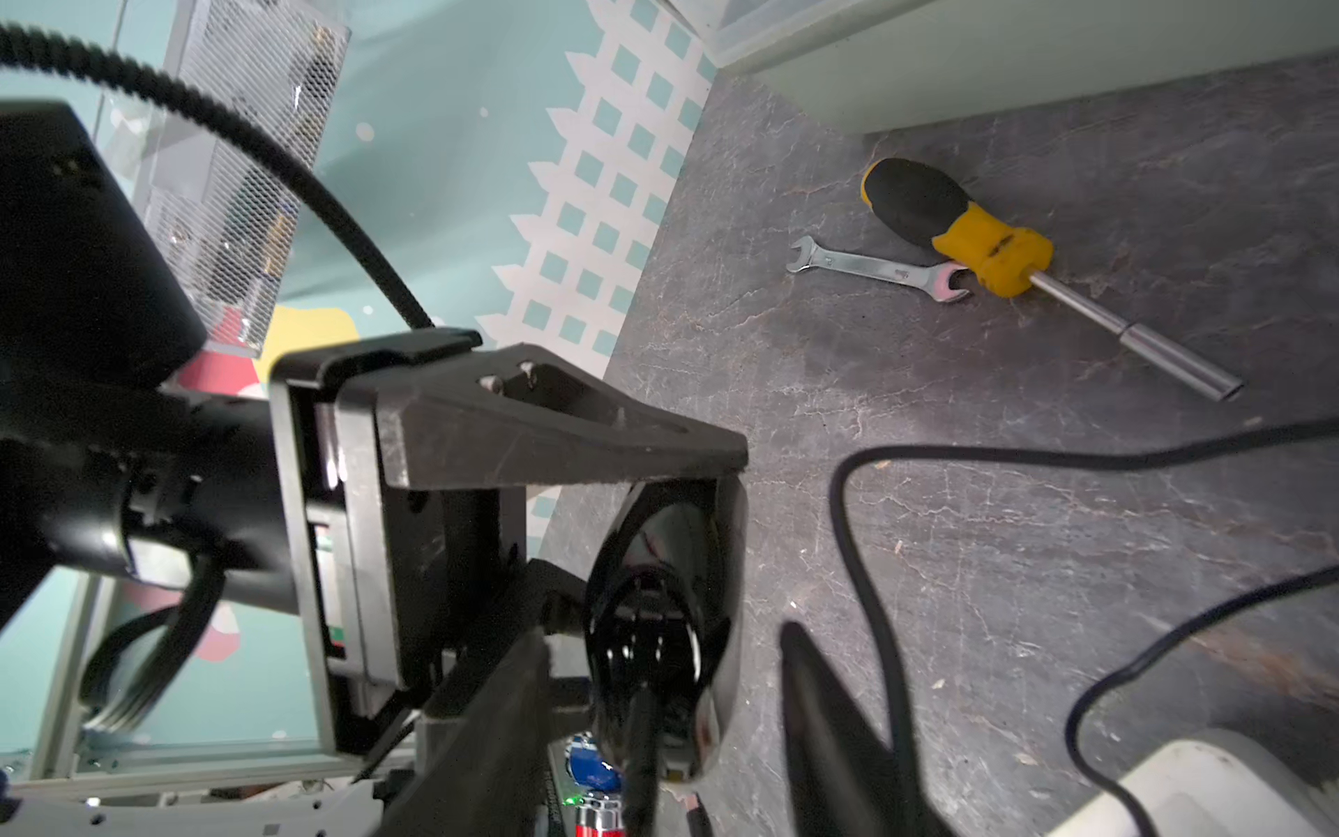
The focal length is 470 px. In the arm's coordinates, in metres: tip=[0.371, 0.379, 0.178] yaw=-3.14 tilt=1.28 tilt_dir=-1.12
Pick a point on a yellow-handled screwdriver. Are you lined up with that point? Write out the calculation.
Yellow-handled screwdriver: pixel (971, 243)
Going straight down, the gripper lands at: (1020, 703)
Error right in the picture ≈ 0.053 m, after correcting for the viewing angle (in raw pixels, the point is left of the landing spot)
Error up in the picture ≈ 0.163 m
Picture right, in the arm's axes = (cos(yaw), sin(yaw)) = (cos(-3.14), sin(-3.14)) = (-1.000, -0.002)
Picture up, in the arm's axes = (-sin(yaw), cos(yaw)) = (0.002, -1.000)
Move = error right × picture right + error up × picture up = 0.053 × (-1.000, -0.002) + 0.163 × (0.002, -1.000) = (-0.053, -0.163) m
Goal = tip + move = (0.371, 0.379) + (-0.053, -0.163) = (0.318, 0.216) m
Length of the move = √((-0.053)² + (-0.163)²) = 0.171 m
Lined up (within 0.02 m)? 0.171 ≥ 0.02, so no
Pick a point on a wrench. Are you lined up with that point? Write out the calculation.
Wrench: pixel (877, 266)
Going straight down, the gripper lands at: (1020, 703)
Error right in the picture ≈ 0.004 m
Error up in the picture ≈ 0.207 m
Picture right, in the arm's axes = (cos(yaw), sin(yaw)) = (cos(-3.14), sin(-3.14)) = (-1.000, -0.002)
Picture up, in the arm's axes = (-sin(yaw), cos(yaw)) = (0.002, -1.000)
Move = error right × picture right + error up × picture up = 0.004 × (-1.000, -0.002) + 0.207 × (0.002, -1.000) = (-0.004, -0.207) m
Goal = tip + move = (0.371, 0.379) + (-0.004, -0.207) = (0.367, 0.172) m
Length of the move = √((-0.004)² + (-0.207)²) = 0.207 m
Lined up (within 0.02 m)? 0.207 ≥ 0.02, so no
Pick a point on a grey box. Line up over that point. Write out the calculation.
Grey box: pixel (1029, 61)
Going straight down, the gripper lands at: (1020, 703)
Error right in the picture ≈ 0.100 m
Error up in the picture ≈ 0.209 m
Picture right, in the arm's axes = (cos(yaw), sin(yaw)) = (cos(-3.14), sin(-3.14)) = (-1.000, -0.002)
Picture up, in the arm's axes = (-sin(yaw), cos(yaw)) = (0.002, -1.000)
Move = error right × picture right + error up × picture up = 0.100 × (-1.000, -0.002) + 0.209 × (0.002, -1.000) = (-0.100, -0.209) m
Goal = tip + move = (0.371, 0.379) + (-0.100, -0.209) = (0.271, 0.170) m
Length of the move = √((-0.100)² + (-0.209)²) = 0.232 m
Lined up to begin with (within 0.02 m)? 0.232 ≥ 0.02, so no
